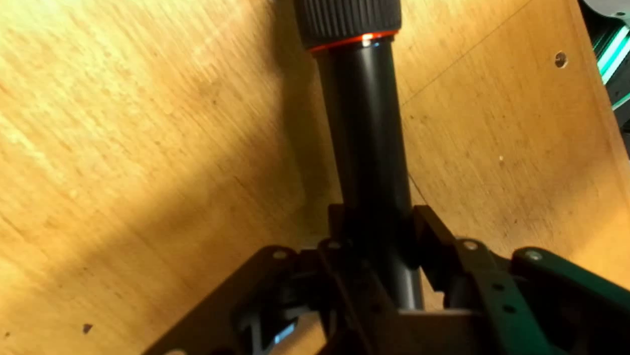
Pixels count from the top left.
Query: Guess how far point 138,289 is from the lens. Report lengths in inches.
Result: 6.4
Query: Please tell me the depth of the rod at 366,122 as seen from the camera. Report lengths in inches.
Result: 5.2
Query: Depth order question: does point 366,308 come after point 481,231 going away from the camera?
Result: nope
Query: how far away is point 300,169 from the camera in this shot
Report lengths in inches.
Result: 7.0
